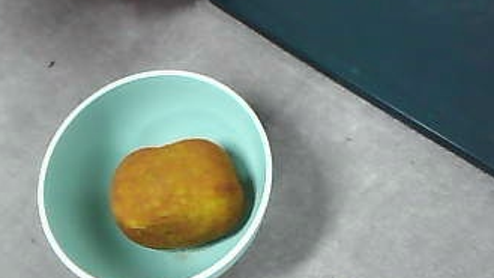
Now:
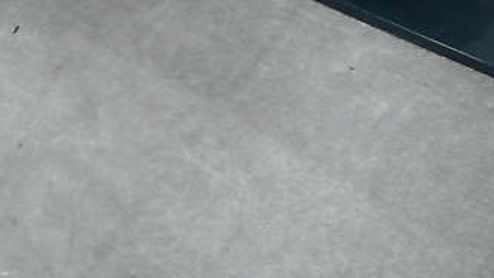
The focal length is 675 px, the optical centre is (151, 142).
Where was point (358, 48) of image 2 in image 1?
[356, 122]
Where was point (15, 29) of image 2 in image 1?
[51, 64]
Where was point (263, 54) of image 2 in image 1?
[272, 117]
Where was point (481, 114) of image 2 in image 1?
[457, 195]
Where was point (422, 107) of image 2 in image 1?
[407, 182]
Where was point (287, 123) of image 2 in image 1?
[287, 182]
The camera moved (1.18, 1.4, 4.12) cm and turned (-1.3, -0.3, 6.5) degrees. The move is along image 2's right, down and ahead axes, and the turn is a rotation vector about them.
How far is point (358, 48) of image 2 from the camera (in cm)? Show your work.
Match in image 1: (356, 122)
Lens distortion: small
With the camera's turn undone = (356, 122) rotated by (1.3, 0.3, -6.5) degrees = (356, 83)
Parallax in y = 83 - 48 = 35 px
Pixels from centre = 83 - 142 = -59 px
Depth = (focal length · move down - pixels from centre · move ahead) / parallax = (675 · 1.4 - (-59) · 4.12) / 35 = (945 - (-243.08)) / 35 = 1188.08 / 35 = 33.9 cm
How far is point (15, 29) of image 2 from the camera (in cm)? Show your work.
Match in image 1: (51, 64)
Lens distortion: small
With the camera's turn undone = (51, 64) rotated by (1.3, 0.3, -6.5) degrees = (45, 60)
Parallax in y = 60 - 29 = 31 px
Pixels from centre = 60 - 142 = -82 px
Depth = (focal length · move down - pixels from centre · move ahead) / parallax = (675 · 1.4 - (-82) · 4.12) / 31 = (945 - (-337.84)) / 31 = 1282.84 / 31 = 41.4 cm
